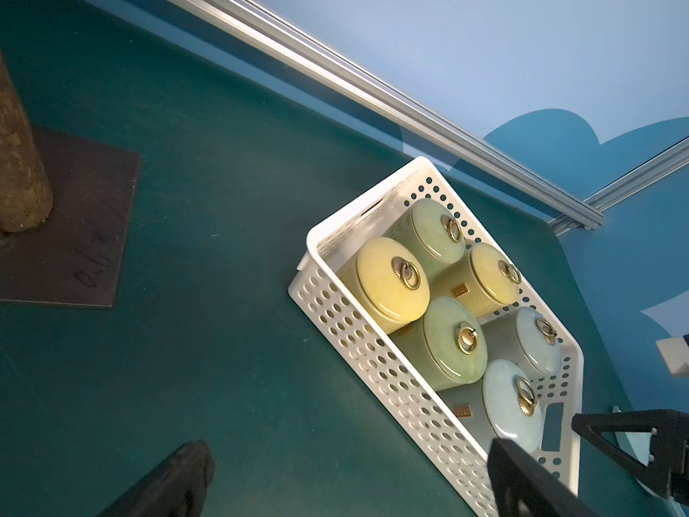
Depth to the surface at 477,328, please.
About 27.2 cm from the camera.
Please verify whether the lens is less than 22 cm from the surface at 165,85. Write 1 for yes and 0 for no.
0
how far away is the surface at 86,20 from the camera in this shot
31.7 cm from the camera.
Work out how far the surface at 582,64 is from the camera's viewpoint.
That's 44.7 cm.
